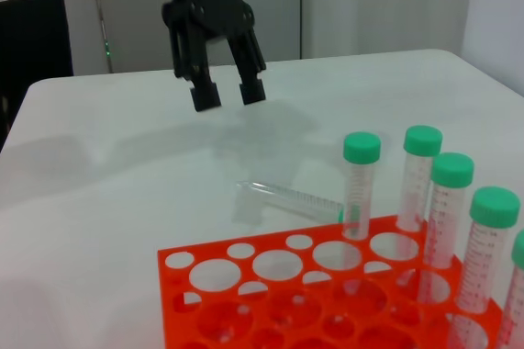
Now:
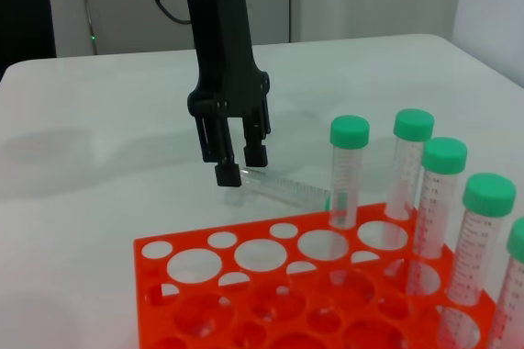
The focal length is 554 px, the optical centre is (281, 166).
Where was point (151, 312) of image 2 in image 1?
[176, 319]
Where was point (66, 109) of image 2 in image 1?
[87, 125]
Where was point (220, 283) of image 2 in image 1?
[240, 292]
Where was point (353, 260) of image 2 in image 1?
[366, 270]
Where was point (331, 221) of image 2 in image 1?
[345, 233]
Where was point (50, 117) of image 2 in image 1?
[72, 132]
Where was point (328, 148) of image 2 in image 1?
[340, 161]
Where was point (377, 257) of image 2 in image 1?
[389, 267]
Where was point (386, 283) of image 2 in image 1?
[398, 292]
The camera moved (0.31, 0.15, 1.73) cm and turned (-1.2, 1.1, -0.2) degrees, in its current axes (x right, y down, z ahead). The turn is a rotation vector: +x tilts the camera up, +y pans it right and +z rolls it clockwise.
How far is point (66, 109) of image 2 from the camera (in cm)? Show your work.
Same point in image 1: (87, 125)
Lens distortion: small
With the camera's turn undone = (87, 125) rotated by (1.2, -1.1, 0.2) degrees = (75, 112)
Disparity in x = 75 - 66 = 9 px, too small to triangulate
Estimated depth: about 59.6 cm
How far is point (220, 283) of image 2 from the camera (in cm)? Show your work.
Same point in image 1: (240, 292)
Lens distortion: small
With the camera's turn undone = (240, 292) rotated by (1.2, -1.1, 0.2) degrees = (229, 280)
Disparity in x = 229 - 220 = 9 px, too small to triangulate
Estimated depth: about 32.6 cm
